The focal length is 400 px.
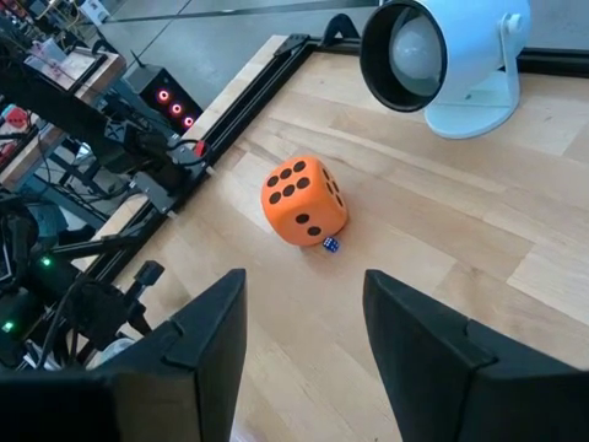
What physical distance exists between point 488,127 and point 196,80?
10.684ft

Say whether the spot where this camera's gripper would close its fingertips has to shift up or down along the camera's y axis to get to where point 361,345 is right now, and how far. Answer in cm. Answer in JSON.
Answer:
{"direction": "down", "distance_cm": 10.6}

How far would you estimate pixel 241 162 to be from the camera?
70.3 centimetres

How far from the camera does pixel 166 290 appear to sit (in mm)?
619

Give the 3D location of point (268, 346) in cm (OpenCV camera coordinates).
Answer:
(-3.1, 14.5, 45.9)

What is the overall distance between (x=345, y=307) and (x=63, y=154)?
3366 mm

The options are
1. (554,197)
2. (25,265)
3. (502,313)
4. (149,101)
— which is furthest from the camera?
(149,101)

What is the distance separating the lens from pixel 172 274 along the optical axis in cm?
63.3

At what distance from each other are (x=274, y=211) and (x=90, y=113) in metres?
0.327

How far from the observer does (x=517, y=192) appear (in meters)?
0.404

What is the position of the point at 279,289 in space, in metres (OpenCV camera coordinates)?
(-0.020, 0.085, 0.498)

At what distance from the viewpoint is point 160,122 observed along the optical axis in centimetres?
255.7

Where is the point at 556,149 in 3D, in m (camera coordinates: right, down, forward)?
(0.260, -0.071, 0.407)

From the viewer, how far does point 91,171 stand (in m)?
3.033

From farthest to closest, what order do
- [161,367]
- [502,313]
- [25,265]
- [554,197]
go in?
1. [25,265]
2. [554,197]
3. [502,313]
4. [161,367]

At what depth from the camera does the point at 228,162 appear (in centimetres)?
72.6

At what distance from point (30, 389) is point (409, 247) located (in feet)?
1.396

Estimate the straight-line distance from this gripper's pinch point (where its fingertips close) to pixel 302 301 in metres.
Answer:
0.367

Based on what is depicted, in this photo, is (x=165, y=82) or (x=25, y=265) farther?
(x=165, y=82)

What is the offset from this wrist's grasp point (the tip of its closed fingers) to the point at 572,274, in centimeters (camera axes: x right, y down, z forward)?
(22.5, 2.6, 23.0)

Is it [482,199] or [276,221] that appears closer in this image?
[482,199]

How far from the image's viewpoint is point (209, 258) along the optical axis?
60.7 centimetres

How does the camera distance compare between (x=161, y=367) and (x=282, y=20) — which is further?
(x=282, y=20)

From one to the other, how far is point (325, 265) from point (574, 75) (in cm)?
34.0

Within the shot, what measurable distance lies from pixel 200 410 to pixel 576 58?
53.0 cm

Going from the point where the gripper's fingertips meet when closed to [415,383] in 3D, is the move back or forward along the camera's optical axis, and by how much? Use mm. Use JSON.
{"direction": "back", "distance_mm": 31}

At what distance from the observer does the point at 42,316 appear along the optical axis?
0.423m
